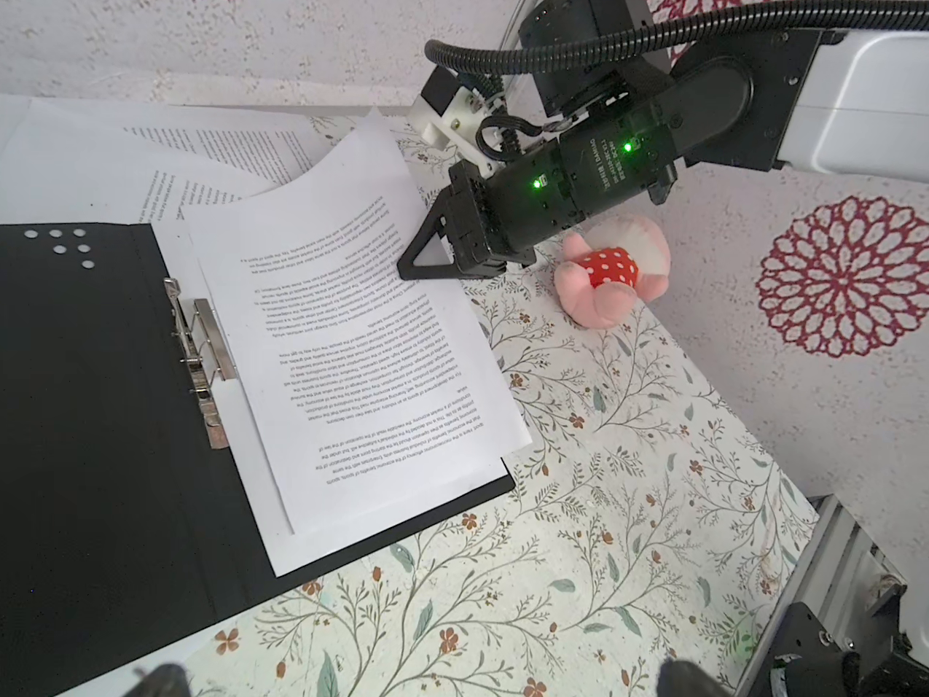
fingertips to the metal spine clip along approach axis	30.9 centimetres
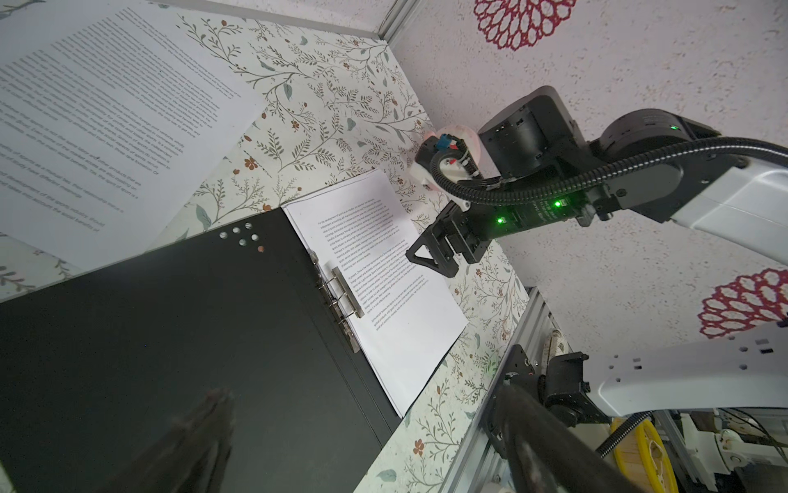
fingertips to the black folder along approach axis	15.8 centimetres
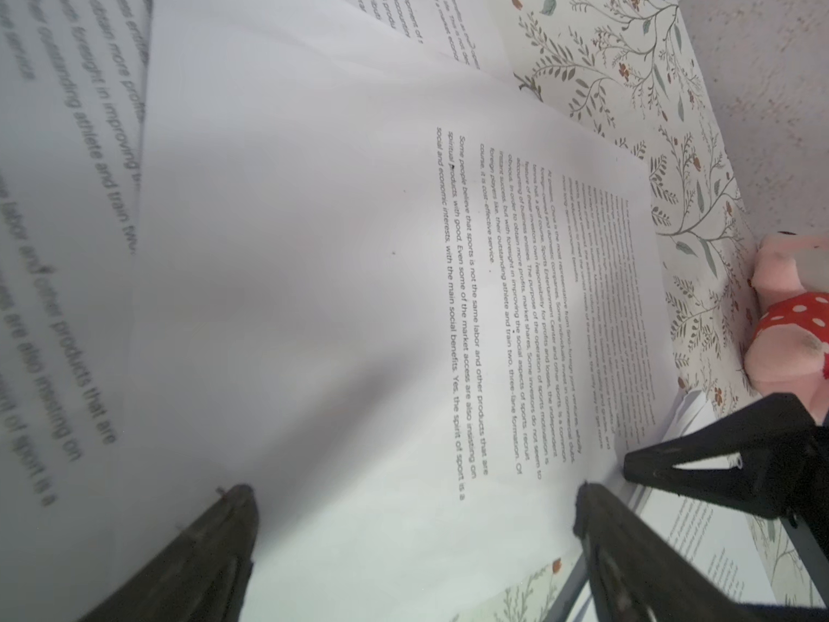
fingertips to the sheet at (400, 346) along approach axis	4.7 centimetres
